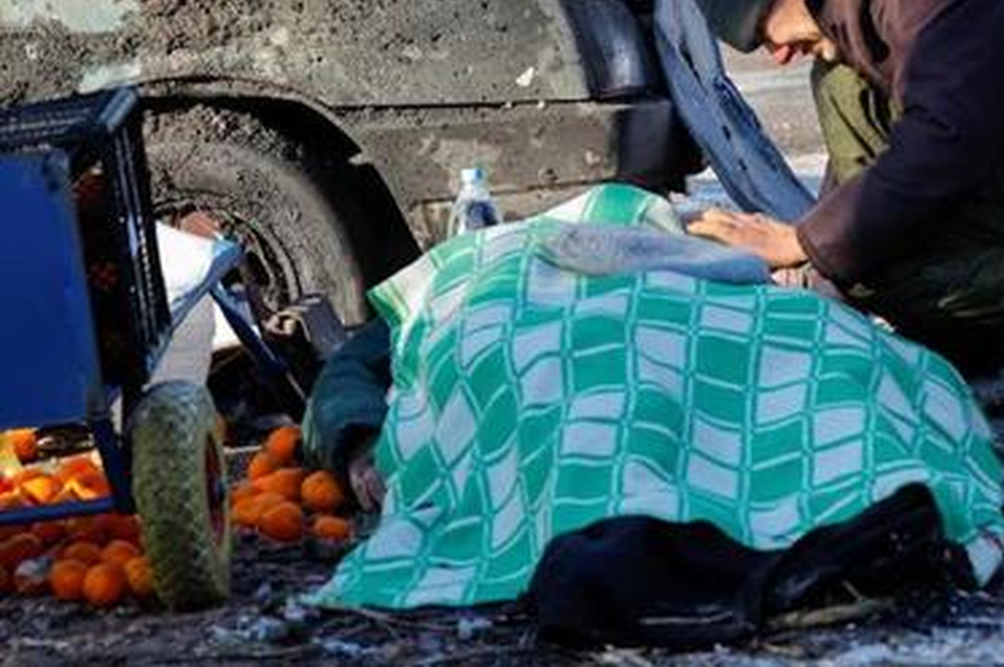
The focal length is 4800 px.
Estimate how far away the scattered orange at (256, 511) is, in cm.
839.1
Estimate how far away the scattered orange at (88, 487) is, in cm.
839.1
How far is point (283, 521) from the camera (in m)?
8.270
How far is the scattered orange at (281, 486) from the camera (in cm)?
858.9
